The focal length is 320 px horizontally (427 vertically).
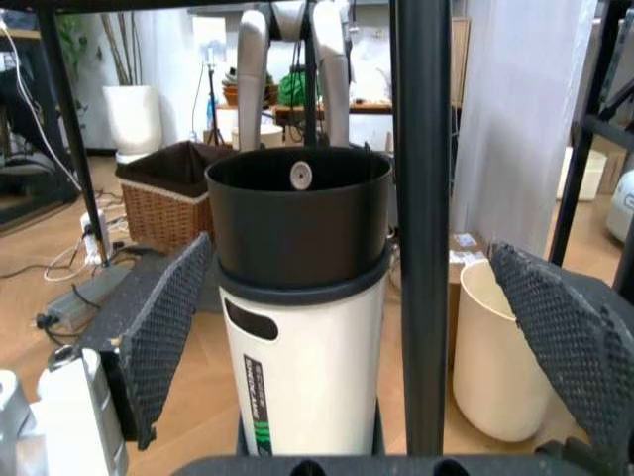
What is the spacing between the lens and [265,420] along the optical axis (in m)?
0.376

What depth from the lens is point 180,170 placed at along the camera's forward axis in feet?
4.484

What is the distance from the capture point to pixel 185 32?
261.5 cm

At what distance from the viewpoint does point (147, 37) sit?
2.721 metres

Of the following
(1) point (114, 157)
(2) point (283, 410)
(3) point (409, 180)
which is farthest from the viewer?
(1) point (114, 157)

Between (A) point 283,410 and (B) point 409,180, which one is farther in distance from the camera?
(A) point 283,410

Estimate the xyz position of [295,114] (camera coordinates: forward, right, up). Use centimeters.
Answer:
(229.5, -13.0, 67.1)

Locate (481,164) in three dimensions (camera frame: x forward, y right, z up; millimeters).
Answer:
(992, 523, 176)

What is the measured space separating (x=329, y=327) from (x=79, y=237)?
5.700 ft

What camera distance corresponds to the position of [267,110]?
2303 millimetres

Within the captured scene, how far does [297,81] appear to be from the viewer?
2217 millimetres

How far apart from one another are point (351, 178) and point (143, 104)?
8.397 ft

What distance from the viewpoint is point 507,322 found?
23.51 inches

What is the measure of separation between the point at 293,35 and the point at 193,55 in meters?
1.975

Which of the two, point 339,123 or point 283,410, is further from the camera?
point 339,123

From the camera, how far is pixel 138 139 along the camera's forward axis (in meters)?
2.537

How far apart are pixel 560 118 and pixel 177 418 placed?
38.75 inches

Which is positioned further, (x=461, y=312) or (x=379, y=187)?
(x=461, y=312)

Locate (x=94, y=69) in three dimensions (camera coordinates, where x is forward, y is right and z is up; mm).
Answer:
(2822, -1948, 1129)

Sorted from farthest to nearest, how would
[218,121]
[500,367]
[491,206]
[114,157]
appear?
[114,157] > [218,121] > [491,206] > [500,367]

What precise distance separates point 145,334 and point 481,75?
1169 millimetres

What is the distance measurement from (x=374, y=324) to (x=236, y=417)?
53.0cm

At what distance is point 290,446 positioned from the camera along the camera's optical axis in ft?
1.239
